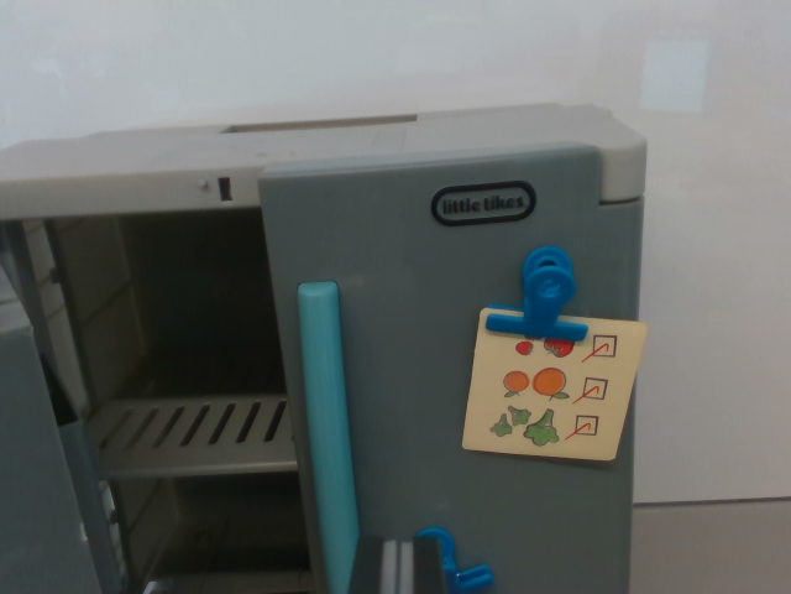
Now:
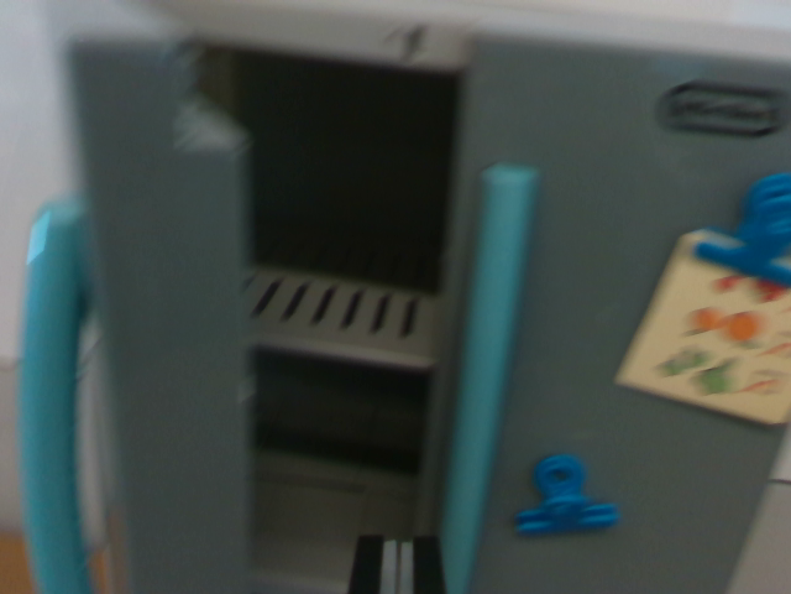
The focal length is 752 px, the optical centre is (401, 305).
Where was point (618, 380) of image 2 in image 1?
[465, 445]
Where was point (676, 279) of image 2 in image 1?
[483, 350]
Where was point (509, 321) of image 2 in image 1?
[346, 415]
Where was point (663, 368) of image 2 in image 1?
[497, 428]
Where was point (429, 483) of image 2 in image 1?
[321, 576]
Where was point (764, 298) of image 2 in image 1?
[559, 354]
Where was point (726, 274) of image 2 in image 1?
[520, 339]
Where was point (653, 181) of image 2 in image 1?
[441, 271]
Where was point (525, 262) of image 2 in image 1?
[353, 360]
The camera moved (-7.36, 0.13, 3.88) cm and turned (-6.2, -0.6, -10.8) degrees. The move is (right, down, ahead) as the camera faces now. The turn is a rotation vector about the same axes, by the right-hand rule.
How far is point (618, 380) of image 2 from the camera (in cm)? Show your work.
In image 1: (465, 445)
Lens distortion: small
Without the rotation = (465, 445) rotated by (6.2, 0.6, 10.8) degrees = (452, 373)
Parallax in x = 452 − 618 = -166 px
Pixels from centre = 452 − 401 = 51 px
Depth = (focal length × move right − pixels from centre × move ahead) ÷ parallax = (752 × (-7.36) − 51 × 3.88) ÷ (-166) = (-5534.72 − 197.88) ÷ (-166) = -5732.6 ÷ (-166) = 34.5 cm
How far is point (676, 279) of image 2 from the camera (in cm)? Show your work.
In image 1: (483, 350)
Lens distortion: small
Without the rotation = (483, 350) rotated by (6.2, 0.6, 10.8) degrees = (489, 284)
Parallax in x = 489 − 676 = -187 px
Pixels from centre = 489 − 401 = 88 px
Depth = (focal length × move right − pixels from centre × move ahead) ÷ parallax = (752 × (-7.36) − 88 × 3.88) ÷ (-187) = (-5534.72 − 341.44) ÷ (-187) = -5876.16 ÷ (-187) = 31.4 cm
